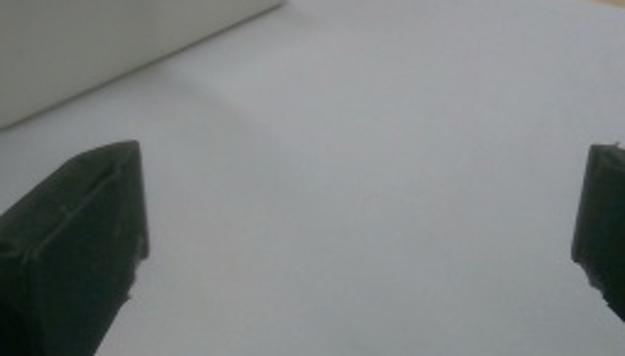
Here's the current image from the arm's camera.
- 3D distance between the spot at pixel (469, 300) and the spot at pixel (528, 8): 27cm
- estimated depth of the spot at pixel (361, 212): 26cm
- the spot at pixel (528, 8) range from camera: 40cm
